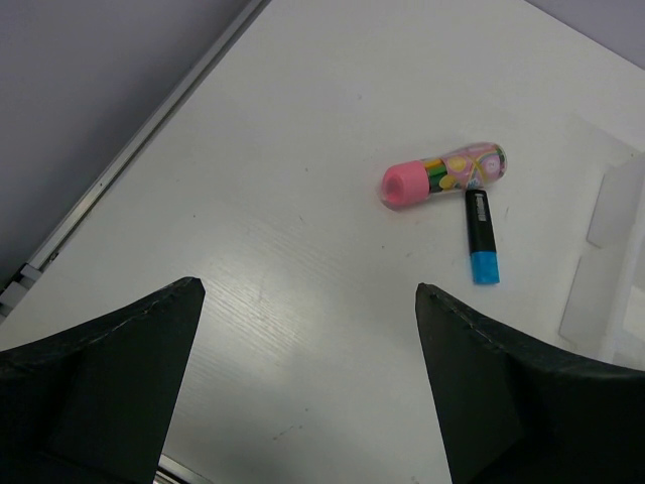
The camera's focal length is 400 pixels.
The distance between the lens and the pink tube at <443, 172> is 40.0cm.
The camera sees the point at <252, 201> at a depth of 40.4cm.
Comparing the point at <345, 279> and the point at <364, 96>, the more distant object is the point at <364, 96>.
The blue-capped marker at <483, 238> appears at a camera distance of 41.7cm.
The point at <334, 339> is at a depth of 37.9cm.
